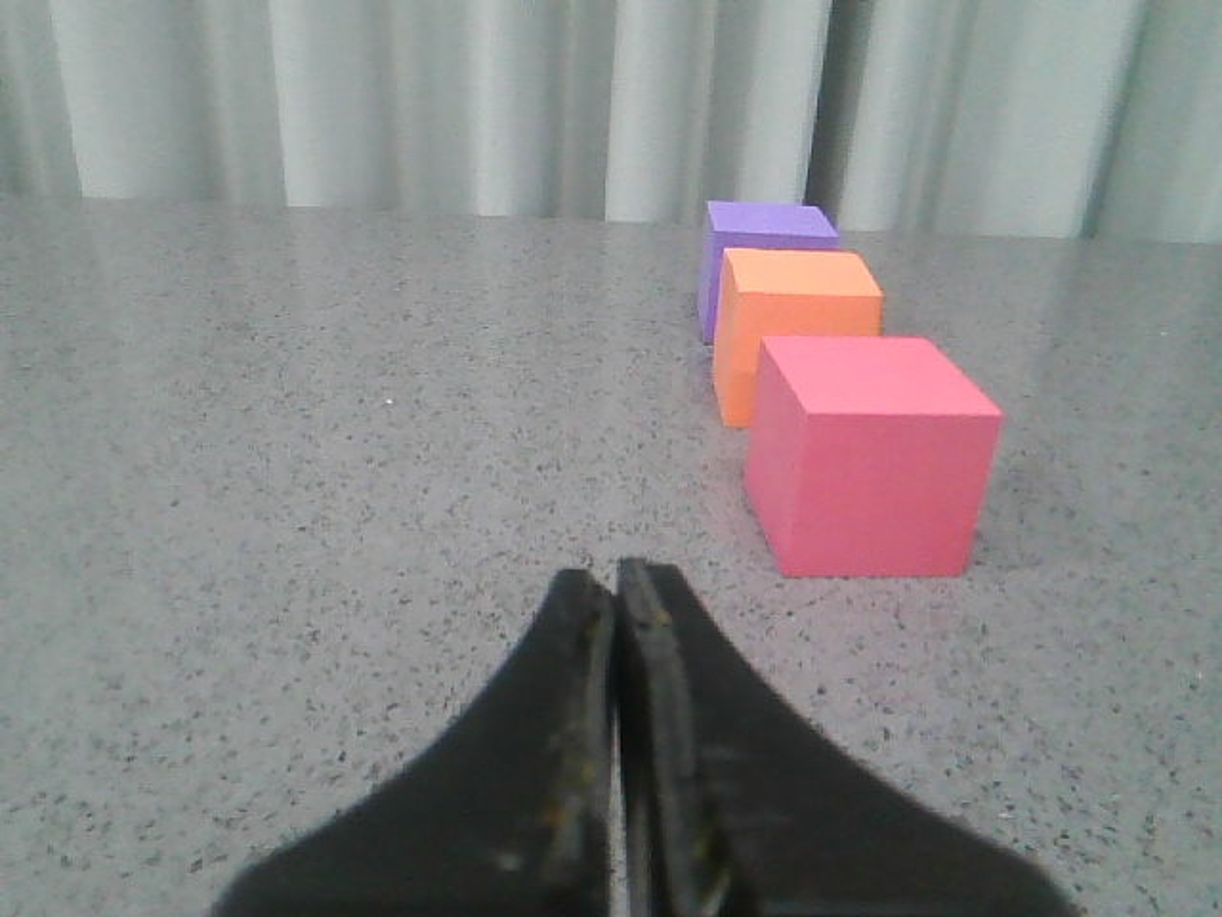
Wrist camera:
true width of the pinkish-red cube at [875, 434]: 82 millimeters
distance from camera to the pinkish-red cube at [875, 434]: 280 millimeters
